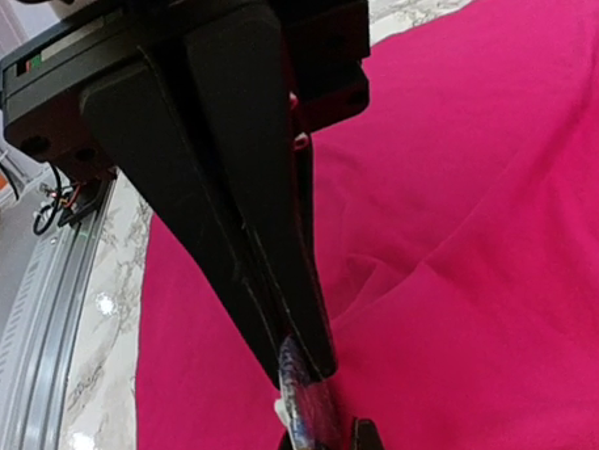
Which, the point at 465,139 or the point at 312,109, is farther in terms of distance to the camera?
the point at 465,139

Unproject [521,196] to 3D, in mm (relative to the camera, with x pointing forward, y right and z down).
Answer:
(205, 109, -14)

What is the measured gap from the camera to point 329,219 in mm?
266

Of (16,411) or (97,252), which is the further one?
(97,252)

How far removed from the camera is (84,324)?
0.319m

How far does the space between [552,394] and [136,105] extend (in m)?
0.157

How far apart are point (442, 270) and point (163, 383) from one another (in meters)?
0.160

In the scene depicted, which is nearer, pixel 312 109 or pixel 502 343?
pixel 312 109

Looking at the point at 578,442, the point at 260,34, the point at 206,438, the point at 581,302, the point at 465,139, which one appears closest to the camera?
the point at 260,34

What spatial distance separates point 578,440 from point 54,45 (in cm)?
18.5

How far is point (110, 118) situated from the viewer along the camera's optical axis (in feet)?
0.286

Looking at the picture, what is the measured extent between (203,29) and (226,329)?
7.25 inches

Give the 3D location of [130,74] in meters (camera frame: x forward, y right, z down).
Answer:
(0.087, -0.035, -0.031)

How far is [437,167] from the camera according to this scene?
0.834ft

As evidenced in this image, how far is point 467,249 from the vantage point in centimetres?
19.5

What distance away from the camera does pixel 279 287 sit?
89 millimetres

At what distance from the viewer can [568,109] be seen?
0.755 feet

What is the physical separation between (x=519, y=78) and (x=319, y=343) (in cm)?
27.1

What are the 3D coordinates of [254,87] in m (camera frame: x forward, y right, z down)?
(0.086, -0.009, -0.027)

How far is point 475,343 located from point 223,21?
0.141 meters

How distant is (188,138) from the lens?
8.8 cm

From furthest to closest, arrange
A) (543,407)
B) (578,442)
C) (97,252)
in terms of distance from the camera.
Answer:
(97,252)
(543,407)
(578,442)

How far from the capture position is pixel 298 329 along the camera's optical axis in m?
0.090
